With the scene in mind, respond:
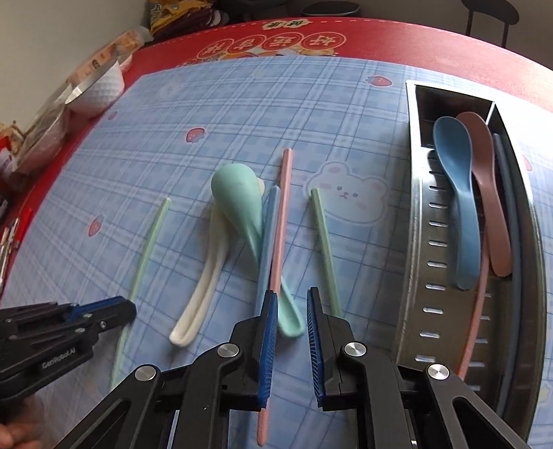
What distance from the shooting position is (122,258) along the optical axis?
22.5cm

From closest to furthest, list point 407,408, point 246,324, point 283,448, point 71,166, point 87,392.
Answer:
1. point 407,408
2. point 246,324
3. point 283,448
4. point 87,392
5. point 71,166

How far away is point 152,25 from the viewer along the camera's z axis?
0.656m

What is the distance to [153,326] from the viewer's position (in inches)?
7.23

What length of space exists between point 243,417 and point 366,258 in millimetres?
134

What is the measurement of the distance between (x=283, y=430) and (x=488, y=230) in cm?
18.9

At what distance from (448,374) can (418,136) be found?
0.157 meters

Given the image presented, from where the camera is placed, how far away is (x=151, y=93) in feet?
1.298

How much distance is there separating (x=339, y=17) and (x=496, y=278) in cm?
51.9

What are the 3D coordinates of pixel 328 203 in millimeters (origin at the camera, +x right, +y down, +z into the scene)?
(39, -16, 199)

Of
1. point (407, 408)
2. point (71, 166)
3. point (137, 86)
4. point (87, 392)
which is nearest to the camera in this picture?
point (407, 408)

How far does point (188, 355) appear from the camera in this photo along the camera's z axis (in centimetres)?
16.6

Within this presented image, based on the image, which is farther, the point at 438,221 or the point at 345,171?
the point at 345,171

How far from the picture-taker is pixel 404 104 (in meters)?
0.236

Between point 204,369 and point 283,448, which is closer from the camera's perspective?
point 204,369

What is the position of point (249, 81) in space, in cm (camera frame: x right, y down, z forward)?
(-3.8, -19.2, 32.0)

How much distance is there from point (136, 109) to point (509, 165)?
0.499 meters

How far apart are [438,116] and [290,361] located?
0.796 feet

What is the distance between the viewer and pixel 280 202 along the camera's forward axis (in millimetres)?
197

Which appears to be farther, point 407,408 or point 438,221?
point 438,221

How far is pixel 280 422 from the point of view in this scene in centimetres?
13.1

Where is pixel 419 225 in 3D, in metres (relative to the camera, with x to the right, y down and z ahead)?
(0.078, 0.000, 0.131)

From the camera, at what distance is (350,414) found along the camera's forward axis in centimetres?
12.4
